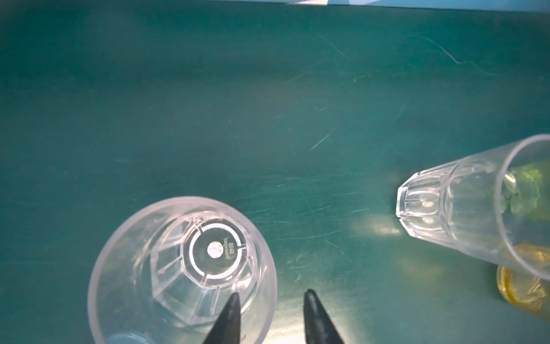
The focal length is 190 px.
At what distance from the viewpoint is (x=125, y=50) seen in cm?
17.6

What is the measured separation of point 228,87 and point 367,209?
0.178m

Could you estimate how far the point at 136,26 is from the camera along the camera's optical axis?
17.9 cm

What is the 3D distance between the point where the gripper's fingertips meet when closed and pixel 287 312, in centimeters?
10.3

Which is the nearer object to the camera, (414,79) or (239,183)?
(239,183)

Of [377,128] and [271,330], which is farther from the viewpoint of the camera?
[377,128]

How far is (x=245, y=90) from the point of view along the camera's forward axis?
0.187 meters

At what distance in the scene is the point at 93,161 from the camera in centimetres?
16.7

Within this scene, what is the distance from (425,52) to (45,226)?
1.321 ft

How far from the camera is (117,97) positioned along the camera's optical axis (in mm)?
172

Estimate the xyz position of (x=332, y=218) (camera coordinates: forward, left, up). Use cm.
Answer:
(19.0, -6.0, -2.7)

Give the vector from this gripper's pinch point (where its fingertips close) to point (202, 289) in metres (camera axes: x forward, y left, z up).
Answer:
(0.075, 0.059, -0.030)

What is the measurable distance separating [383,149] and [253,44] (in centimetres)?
16.7

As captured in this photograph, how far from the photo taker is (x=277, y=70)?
0.193 meters

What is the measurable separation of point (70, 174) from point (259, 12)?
224mm

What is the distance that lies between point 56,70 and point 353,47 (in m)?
0.281

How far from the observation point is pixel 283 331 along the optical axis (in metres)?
0.178

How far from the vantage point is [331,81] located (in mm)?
199

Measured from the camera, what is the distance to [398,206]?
19.8 cm

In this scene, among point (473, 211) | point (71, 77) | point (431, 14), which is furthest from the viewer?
point (431, 14)

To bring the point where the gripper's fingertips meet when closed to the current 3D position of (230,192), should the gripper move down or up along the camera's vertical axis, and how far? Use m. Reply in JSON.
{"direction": "up", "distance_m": 0.049}

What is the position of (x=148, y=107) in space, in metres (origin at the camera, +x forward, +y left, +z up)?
(0.175, 0.112, 0.070)

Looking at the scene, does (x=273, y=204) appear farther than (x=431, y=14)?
No

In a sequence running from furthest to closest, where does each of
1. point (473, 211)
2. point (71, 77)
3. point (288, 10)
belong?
point (288, 10) > point (71, 77) > point (473, 211)

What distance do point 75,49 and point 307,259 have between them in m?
0.275

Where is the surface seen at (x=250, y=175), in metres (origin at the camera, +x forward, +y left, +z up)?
(0.183, 0.020, 0.012)

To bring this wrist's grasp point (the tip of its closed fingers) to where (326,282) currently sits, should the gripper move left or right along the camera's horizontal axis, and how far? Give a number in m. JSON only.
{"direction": "right", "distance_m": 0.055}
